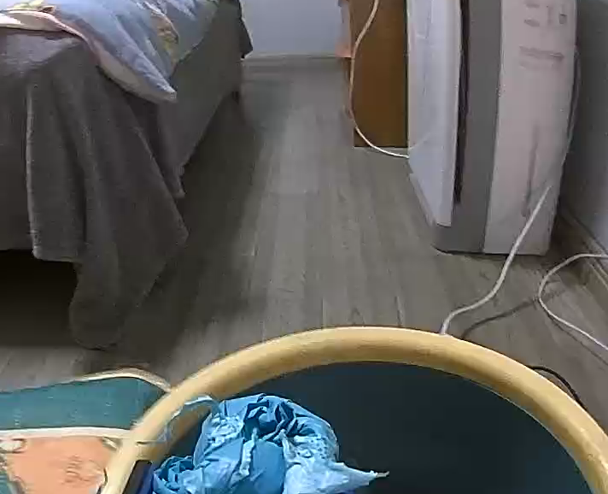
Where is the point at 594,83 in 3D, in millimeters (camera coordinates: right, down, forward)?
(517, -312, 806)

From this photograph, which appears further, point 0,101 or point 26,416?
point 0,101

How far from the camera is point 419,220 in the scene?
108.5cm

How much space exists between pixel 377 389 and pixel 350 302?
0.511m

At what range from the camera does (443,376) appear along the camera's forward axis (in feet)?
0.971

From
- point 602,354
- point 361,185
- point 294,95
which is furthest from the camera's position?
point 294,95

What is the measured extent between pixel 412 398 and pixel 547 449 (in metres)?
0.089

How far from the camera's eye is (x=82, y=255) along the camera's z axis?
691 mm

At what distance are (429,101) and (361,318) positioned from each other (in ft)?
1.501

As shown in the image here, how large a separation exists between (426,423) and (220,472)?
24.4 cm

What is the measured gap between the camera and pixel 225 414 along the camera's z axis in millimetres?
109

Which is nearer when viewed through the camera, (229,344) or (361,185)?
(229,344)

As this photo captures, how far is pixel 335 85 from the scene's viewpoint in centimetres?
244.5

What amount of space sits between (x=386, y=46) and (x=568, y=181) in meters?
0.669

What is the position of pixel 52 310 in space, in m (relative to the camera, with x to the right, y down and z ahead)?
(-0.427, 0.097, 0.820)

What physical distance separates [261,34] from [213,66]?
162.8 centimetres

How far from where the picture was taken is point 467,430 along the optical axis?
29.6 centimetres

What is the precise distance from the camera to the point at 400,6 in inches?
52.41

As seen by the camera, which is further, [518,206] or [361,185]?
[361,185]

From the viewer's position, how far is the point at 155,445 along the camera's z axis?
0.776 ft

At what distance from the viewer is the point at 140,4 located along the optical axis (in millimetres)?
840

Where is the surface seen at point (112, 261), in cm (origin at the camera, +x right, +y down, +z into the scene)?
(-27.6, 1.6, 72.8)

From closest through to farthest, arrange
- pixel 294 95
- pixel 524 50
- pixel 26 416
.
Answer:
1. pixel 26 416
2. pixel 524 50
3. pixel 294 95
